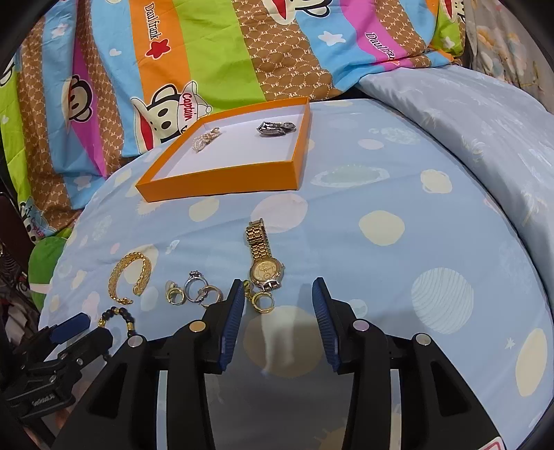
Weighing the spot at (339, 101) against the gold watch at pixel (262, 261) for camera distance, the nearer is the gold watch at pixel (262, 261).
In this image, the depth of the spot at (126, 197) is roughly 289 millimeters.
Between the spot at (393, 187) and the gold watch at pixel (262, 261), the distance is 131 millimeters.
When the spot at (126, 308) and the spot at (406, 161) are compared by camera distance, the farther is the spot at (406, 161).
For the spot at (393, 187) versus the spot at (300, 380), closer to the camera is the spot at (300, 380).
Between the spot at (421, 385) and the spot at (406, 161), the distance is 211 millimeters.
